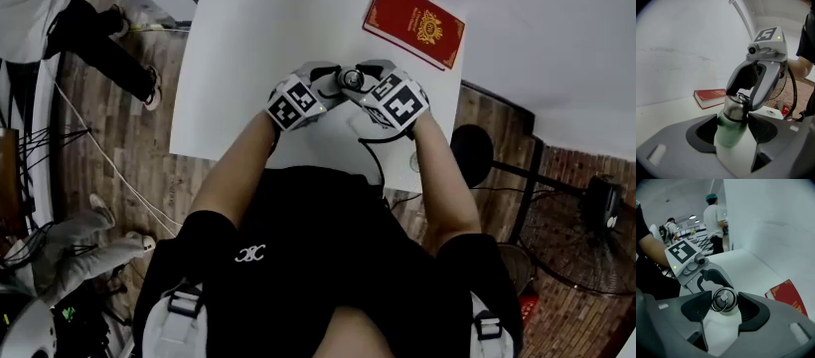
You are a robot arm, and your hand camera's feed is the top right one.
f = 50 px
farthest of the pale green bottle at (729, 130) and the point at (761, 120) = The pale green bottle at (729, 130).
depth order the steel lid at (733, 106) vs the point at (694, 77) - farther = The point at (694, 77).
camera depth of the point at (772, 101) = 130 cm.
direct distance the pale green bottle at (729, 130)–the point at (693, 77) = 37 cm.
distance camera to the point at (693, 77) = 34 cm.
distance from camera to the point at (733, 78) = 12 cm.
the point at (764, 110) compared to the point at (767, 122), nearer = The point at (767, 122).
